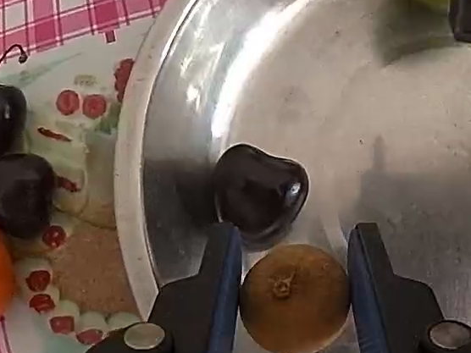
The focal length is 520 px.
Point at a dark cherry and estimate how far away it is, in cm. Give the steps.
Pixel: (260, 190)
Edge pixels: (212, 181), (299, 211)
Apparent span = sqrt((299 - 212)**2 + (211 - 181)**2) = 92 px
Real span ~ 2.7 cm
Depth = focal length * real span / apparent span = 520 * 2.7 / 92 = 15.3 cm
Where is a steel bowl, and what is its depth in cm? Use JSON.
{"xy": [289, 46], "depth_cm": 18.9}
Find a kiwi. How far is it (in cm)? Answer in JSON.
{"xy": [293, 294], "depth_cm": 10.7}
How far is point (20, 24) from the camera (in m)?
0.189
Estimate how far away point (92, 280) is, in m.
0.155
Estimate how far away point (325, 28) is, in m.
0.194
